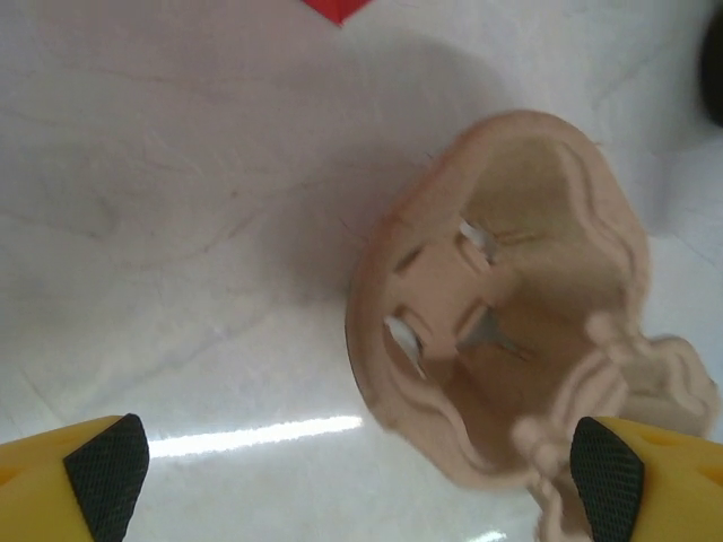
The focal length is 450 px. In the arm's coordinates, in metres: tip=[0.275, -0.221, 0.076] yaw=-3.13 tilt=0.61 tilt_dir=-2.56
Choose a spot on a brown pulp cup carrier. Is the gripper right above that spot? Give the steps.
Brown pulp cup carrier: at (501, 282)
Spot straight below the gripper: (265, 361)
Gap right in the picture ≈ 0.096 m
Gap up in the picture ≈ 0.018 m
Picture right, in the arm's axes = (cos(yaw), sin(yaw)) = (cos(-3.13), sin(-3.13)) = (-1.000, -0.012)
Picture up, in the arm's axes = (-sin(yaw), cos(yaw)) = (0.012, -1.000)
Move = gap right · picture right + gap up · picture up = 0.096 · (-1.000, -0.012) + 0.018 · (0.012, -1.000) = (-0.096, -0.019) m
New position = tip + move = (0.275, -0.221) + (-0.096, -0.019) = (0.179, -0.240) m
Distance to move = √((-0.096)² + (-0.019)²) = 0.098 m
Lined up (within 0.02 m)? 0.098 ≥ 0.02, so no
